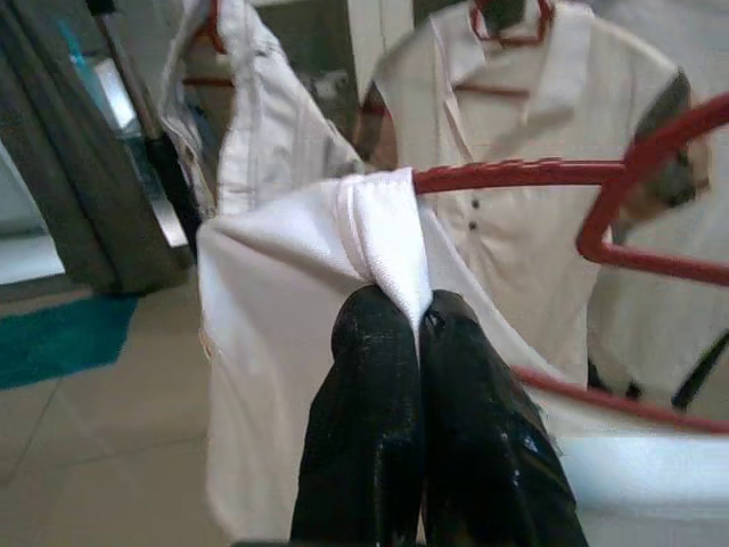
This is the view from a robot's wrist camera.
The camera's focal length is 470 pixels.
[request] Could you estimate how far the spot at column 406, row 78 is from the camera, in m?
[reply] 0.532 m
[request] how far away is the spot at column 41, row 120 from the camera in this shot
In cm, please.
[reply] 107.5 cm
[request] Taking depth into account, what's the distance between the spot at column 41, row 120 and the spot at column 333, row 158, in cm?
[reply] 103.9 cm
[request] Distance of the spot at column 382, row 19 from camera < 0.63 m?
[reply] nope
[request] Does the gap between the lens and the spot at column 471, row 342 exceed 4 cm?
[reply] yep
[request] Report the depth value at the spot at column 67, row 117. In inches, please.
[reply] 42.4 in
